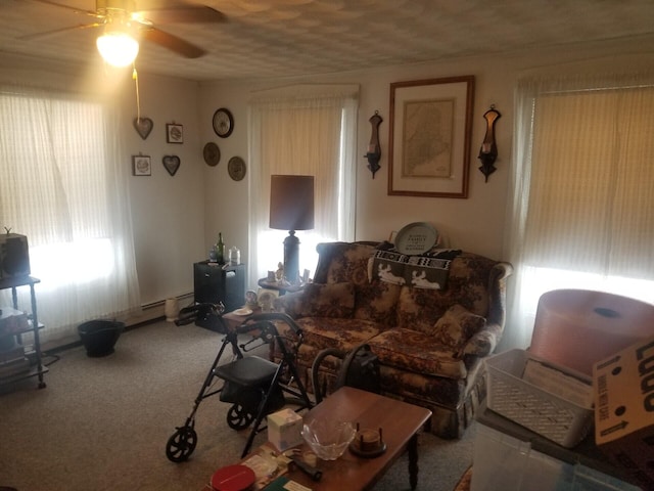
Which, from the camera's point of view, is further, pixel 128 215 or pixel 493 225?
pixel 128 215

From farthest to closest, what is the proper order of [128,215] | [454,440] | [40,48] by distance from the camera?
[128,215] → [40,48] → [454,440]

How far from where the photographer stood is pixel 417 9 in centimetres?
244

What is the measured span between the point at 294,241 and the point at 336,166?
2.70ft

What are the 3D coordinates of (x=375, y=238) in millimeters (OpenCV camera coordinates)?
(454, -62, 4281)

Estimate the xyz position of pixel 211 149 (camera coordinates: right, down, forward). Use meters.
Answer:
(-1.34, -1.10, 5.27)

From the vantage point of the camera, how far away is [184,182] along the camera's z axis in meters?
5.21

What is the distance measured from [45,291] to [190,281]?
1655 mm

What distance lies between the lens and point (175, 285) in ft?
17.2

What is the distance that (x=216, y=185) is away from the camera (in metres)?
5.34

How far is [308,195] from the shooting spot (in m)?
4.15

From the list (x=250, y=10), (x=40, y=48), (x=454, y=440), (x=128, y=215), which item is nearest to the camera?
(x=250, y=10)

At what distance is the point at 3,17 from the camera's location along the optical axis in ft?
8.71

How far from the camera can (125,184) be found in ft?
14.8

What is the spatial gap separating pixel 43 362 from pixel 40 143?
187cm

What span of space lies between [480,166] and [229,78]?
2.80 m

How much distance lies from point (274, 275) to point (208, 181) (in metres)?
1.66

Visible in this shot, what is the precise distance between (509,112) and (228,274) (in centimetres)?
301

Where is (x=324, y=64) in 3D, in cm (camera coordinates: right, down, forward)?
(-2, -156, 397)

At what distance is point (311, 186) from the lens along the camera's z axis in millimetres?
4168

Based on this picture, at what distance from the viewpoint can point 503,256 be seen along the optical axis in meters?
3.64

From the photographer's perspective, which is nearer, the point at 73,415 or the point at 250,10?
the point at 250,10

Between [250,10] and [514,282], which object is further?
[514,282]
